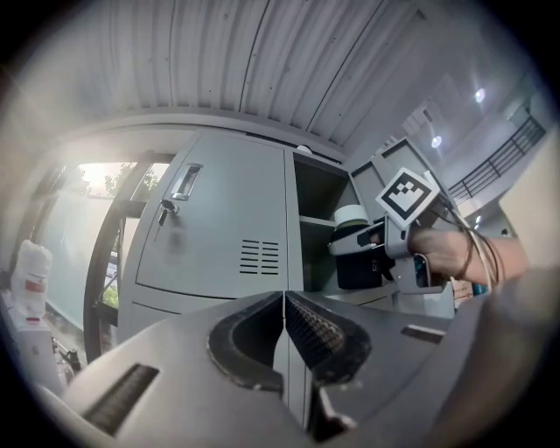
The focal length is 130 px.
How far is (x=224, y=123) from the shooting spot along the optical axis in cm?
91.2

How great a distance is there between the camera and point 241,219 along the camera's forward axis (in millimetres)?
241

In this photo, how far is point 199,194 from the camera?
0.233m

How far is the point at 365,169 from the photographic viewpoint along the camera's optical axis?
411 mm

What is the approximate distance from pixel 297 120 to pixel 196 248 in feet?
4.637

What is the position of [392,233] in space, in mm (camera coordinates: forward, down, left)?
(141, 8, -145)

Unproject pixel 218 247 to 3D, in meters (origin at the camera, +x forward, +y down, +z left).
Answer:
(0.207, 0.033, 0.103)

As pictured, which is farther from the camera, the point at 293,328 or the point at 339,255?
the point at 339,255

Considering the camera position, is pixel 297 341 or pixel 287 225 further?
pixel 287 225

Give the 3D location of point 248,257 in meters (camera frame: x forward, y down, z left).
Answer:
(0.216, 0.051, 0.053)

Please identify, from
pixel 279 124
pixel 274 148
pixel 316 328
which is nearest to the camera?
pixel 316 328

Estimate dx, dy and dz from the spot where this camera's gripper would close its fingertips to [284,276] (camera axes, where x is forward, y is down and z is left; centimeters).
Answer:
(11.2, 3.2, 0.0)

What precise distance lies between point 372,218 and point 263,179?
344 millimetres

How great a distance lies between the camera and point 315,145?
3.604 ft

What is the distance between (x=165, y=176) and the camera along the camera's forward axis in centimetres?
22.3

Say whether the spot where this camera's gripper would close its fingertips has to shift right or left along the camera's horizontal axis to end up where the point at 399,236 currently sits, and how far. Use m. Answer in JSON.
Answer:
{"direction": "right", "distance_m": 0.141}

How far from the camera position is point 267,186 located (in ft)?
0.962

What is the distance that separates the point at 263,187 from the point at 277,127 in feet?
3.584

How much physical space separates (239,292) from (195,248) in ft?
0.332

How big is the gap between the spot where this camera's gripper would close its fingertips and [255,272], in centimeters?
11.3

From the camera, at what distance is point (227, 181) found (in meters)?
0.265

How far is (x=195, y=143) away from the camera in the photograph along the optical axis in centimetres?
28.5

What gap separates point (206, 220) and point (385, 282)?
44.9 centimetres

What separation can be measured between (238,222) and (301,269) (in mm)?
145

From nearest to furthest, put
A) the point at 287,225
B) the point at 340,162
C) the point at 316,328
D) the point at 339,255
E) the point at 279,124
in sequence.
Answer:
the point at 316,328
the point at 339,255
the point at 287,225
the point at 279,124
the point at 340,162

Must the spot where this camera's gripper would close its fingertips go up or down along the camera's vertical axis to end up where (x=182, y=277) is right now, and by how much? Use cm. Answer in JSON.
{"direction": "down", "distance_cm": 2.4}

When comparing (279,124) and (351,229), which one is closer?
(351,229)
